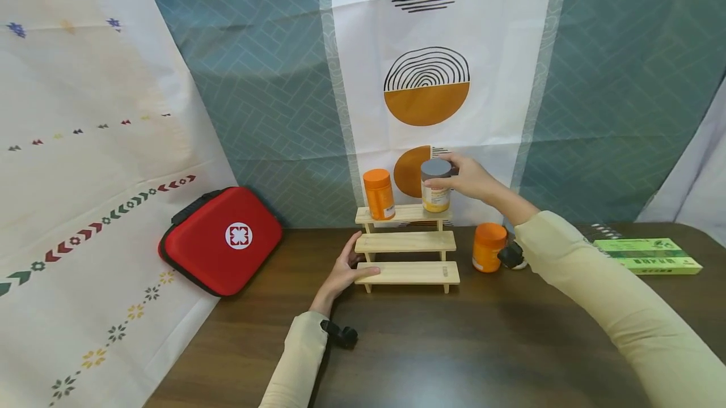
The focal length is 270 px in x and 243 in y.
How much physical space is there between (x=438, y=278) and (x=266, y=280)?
0.390m

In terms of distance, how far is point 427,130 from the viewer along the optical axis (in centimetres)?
53.1

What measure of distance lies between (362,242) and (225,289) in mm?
301

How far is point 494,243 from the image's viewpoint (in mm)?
492

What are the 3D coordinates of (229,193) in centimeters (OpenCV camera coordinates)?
(-31.2, -2.9, 61.0)

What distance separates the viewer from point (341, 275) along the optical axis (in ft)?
1.701

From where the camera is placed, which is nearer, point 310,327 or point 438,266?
point 310,327

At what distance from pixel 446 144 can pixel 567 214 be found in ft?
1.092

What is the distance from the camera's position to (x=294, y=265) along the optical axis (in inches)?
25.72

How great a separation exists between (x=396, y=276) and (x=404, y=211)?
0.147 meters

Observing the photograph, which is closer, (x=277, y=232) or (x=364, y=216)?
(x=364, y=216)

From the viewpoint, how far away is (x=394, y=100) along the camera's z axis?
50.5 cm

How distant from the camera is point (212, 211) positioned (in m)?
0.564

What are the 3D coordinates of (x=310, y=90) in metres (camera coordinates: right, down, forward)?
(-0.100, -0.225, 0.473)

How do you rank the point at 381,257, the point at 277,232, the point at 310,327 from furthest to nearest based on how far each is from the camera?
1. the point at 277,232
2. the point at 381,257
3. the point at 310,327

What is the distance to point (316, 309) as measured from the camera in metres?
0.473

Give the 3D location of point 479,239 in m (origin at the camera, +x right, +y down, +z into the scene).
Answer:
(0.213, 0.072, 0.505)

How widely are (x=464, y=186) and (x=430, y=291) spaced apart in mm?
262

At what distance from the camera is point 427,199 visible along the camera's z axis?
1.626 feet

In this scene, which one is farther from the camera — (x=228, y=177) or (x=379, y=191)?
(x=228, y=177)

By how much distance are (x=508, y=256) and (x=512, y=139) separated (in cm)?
27.3

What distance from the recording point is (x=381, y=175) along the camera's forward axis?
1.640ft

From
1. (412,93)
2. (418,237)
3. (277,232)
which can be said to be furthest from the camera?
(277,232)
